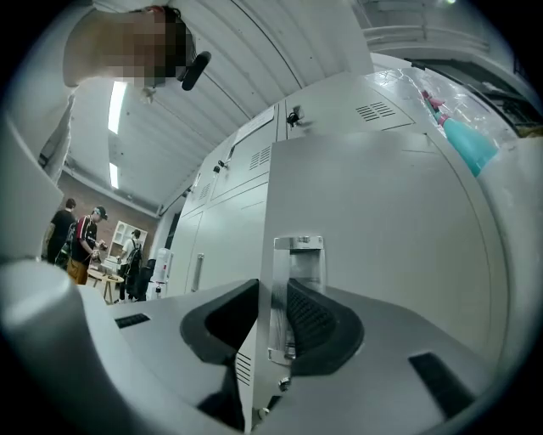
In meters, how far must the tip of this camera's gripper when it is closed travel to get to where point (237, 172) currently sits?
0.331

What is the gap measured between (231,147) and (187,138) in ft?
6.019

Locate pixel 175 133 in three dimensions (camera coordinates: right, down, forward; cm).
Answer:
(-150.1, -130.5, 150.2)

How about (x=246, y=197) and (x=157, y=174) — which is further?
(x=157, y=174)

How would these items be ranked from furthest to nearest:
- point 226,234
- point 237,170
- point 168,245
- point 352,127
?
point 168,245
point 237,170
point 226,234
point 352,127

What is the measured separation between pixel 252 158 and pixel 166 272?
0.602 meters

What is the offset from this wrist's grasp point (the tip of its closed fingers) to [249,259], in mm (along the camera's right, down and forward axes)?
(-32, 19, 105)

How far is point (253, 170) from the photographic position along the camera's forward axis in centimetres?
31.8

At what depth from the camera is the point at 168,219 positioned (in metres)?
3.248

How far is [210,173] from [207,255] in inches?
15.24

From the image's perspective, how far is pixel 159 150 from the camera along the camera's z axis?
1734 millimetres

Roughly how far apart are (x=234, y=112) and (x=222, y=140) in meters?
0.493

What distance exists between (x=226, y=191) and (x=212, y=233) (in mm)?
127

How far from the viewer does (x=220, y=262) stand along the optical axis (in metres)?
0.254

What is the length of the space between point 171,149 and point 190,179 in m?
0.724

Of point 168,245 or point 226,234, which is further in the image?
point 168,245

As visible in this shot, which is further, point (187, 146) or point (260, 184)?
point (187, 146)

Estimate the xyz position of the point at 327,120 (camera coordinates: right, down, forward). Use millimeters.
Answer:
(126, -219, 234)

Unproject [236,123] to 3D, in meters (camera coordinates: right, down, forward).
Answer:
(-0.480, -1.275, 1.478)

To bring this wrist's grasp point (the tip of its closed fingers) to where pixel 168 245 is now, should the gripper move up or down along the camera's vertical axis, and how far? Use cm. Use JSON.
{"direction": "down", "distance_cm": 72.3}

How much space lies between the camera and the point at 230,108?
1278mm

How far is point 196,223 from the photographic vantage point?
41.1cm

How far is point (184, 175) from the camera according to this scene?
2384 millimetres

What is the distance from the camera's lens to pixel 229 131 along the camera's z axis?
5.176 ft

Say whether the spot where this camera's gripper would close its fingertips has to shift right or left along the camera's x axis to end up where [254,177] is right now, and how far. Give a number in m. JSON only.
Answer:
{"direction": "left", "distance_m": 0.036}

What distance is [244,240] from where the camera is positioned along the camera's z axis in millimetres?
236

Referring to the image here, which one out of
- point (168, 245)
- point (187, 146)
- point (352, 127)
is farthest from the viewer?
point (168, 245)
